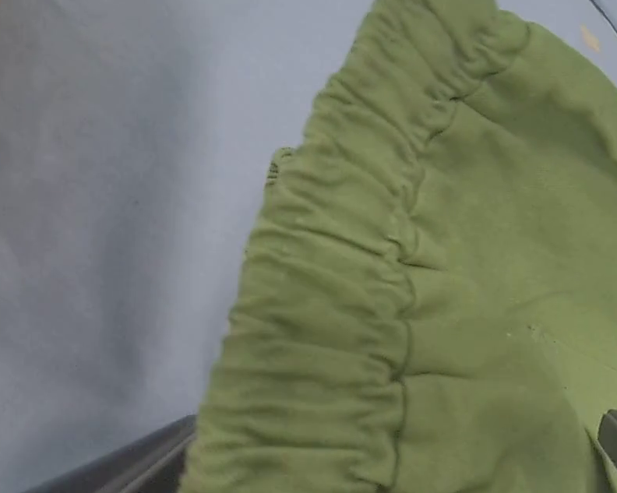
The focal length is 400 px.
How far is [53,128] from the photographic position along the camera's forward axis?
9.1 cm

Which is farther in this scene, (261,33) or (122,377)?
(261,33)

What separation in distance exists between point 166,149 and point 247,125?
2.4 cm

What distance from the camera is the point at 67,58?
0.096m

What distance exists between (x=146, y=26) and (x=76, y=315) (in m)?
0.080

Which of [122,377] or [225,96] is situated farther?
[225,96]

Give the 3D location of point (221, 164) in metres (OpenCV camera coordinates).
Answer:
(-0.023, -0.021, 0.106)

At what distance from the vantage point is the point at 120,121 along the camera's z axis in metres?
0.098

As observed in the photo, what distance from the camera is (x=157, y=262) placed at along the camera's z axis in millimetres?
93

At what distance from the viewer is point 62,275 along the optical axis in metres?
0.085

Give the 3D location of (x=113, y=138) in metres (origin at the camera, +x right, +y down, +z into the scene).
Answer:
(-0.049, -0.026, 0.096)

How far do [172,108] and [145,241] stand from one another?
3.6 centimetres

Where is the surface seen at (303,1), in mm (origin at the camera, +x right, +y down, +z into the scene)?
(-5, -88, 133)

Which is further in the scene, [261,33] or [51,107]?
[261,33]

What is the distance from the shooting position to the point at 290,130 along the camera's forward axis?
4.60 inches

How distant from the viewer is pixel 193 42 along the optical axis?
11.1 cm

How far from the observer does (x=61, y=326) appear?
0.082 metres

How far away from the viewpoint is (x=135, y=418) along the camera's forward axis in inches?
3.24

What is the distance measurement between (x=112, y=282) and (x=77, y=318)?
11 millimetres
